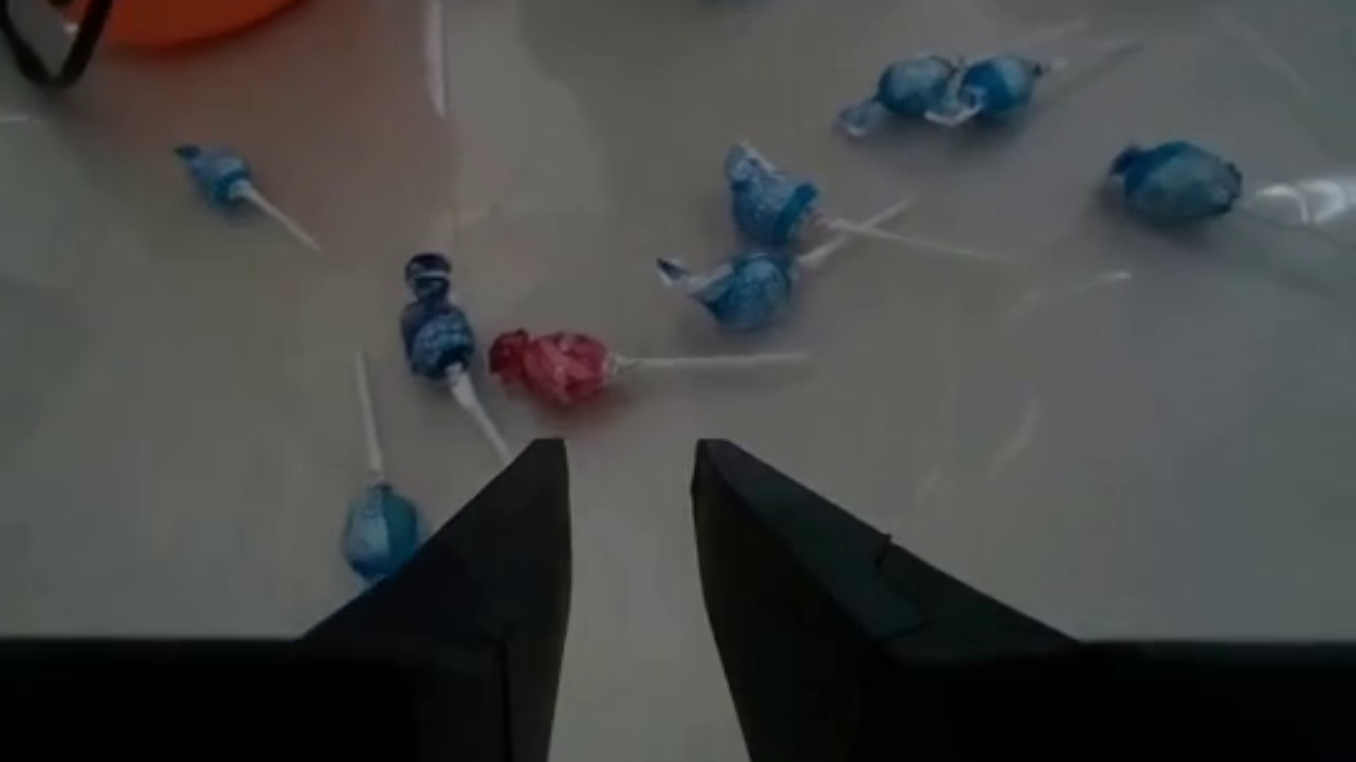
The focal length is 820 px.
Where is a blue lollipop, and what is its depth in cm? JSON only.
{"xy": [439, 339], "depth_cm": 22.3}
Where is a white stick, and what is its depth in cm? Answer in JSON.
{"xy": [249, 194], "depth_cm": 29.2}
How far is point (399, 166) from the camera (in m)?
0.300
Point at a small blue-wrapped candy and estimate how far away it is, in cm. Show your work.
Location: (1181, 186)
Edge pixels: (1176, 141), (1176, 224)
Span in the image = 224 − 141 = 83 px
True span ≈ 2.2 cm
Depth = focal length × true span / span in the image = 820 × 2.2 / 83 = 21.7 cm
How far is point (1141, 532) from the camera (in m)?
0.173
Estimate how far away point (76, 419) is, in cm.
24.8
